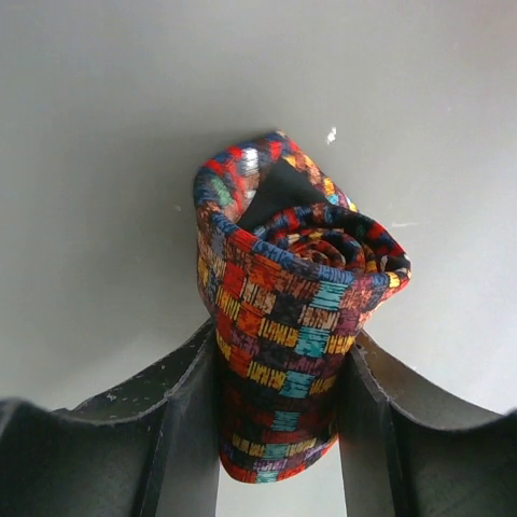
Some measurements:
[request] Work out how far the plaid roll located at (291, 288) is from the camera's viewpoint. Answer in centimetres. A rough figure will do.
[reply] 9 cm
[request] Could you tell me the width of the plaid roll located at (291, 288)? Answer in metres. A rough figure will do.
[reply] 0.05 m
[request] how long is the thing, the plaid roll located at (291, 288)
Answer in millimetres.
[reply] 106 mm
